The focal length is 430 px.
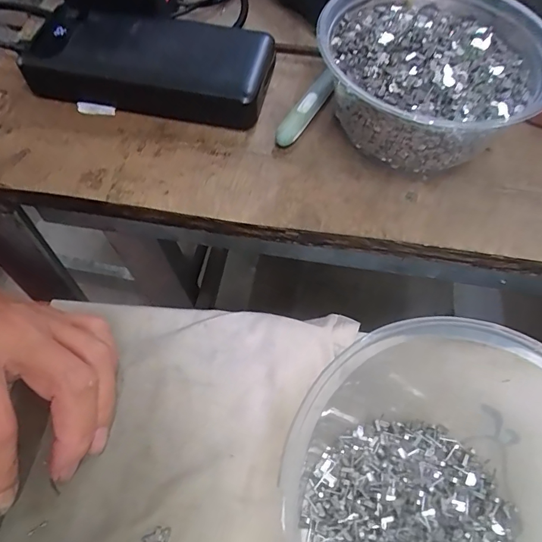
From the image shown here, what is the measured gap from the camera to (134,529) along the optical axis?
0.189 metres

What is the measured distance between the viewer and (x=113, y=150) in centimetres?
28.0

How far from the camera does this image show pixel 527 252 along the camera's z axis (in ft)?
0.794

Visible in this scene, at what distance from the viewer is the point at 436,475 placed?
0.203 meters

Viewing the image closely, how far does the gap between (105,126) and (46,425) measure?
0.620 feet

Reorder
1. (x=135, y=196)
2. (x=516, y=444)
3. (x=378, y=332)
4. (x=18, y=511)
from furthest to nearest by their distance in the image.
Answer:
1. (x=135, y=196)
2. (x=516, y=444)
3. (x=18, y=511)
4. (x=378, y=332)

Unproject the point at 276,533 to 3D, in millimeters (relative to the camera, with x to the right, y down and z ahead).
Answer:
(3, 118, 188)

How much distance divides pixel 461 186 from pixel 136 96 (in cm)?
21.5

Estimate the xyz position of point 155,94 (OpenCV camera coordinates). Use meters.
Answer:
(-0.073, -0.111, 0.284)

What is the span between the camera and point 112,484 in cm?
20.1

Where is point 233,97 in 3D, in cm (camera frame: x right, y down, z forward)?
(-2.3, -10.8, 27.8)

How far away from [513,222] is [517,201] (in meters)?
0.020

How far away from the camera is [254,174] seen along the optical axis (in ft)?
0.903

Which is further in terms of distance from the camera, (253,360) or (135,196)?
(135,196)

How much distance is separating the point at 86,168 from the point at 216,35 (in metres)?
0.126

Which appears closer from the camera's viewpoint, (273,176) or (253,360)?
(253,360)

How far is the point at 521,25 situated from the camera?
0.279 m

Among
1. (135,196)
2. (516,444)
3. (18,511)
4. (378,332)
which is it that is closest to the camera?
(378,332)

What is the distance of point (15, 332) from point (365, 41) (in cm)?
23.7

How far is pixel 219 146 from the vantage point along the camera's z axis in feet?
0.937

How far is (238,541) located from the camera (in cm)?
18.8

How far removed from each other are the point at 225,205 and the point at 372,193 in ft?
0.294

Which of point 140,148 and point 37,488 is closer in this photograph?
point 37,488
